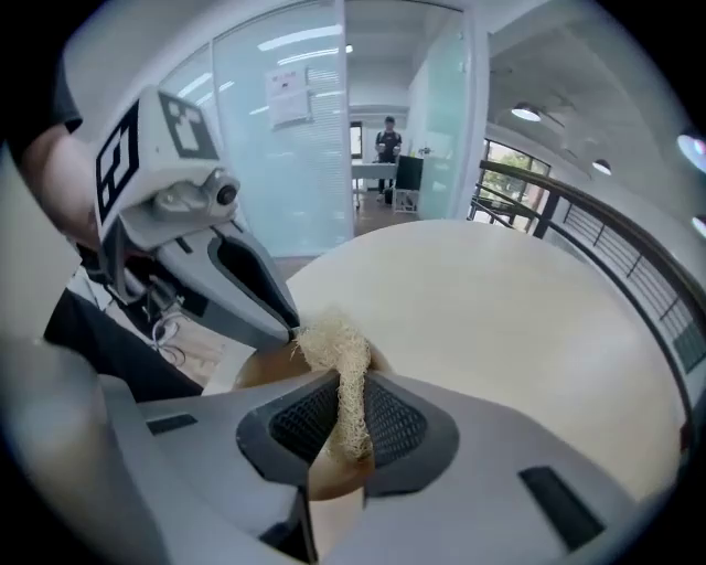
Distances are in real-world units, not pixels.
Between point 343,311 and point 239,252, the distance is 0.135 meters.
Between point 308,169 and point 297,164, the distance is 0.102 meters.
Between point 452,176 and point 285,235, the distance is 1.683 meters.
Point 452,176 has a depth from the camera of 1.149 meters.
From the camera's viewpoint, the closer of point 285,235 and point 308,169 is point 308,169.
